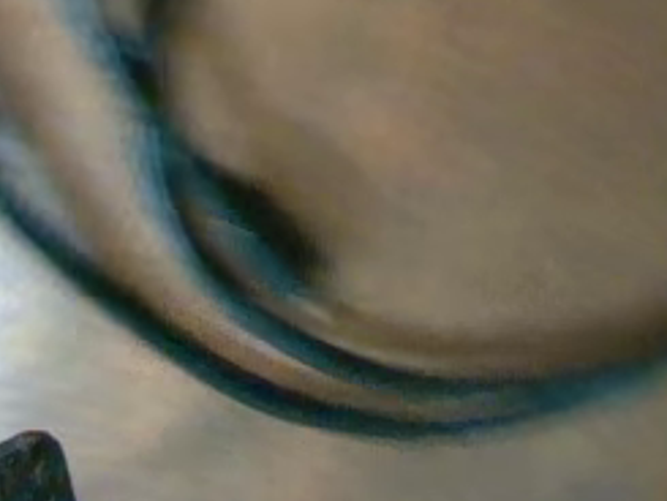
What is the distance between the camera and the point at [197, 420]? Roughly is fine. Say it as you would aloud.
one hundred ninety-eight millimetres

How far into the scene is the point at [545, 319], counting from the camera? Roughly is fine. Say it as you would aloud.
one hundred eighty-four millimetres

Report the depth value at the point at [12, 238]. Roughly is fine. Say it as you would aloud.
one hundred seventy-nine millimetres

depth of the point at [170, 431]
Roughly is fine. Say it as you would aloud.
two hundred millimetres

The point at [409, 499] — depth? Roughly is fine. Say it as you would aloud.
two hundred eight millimetres

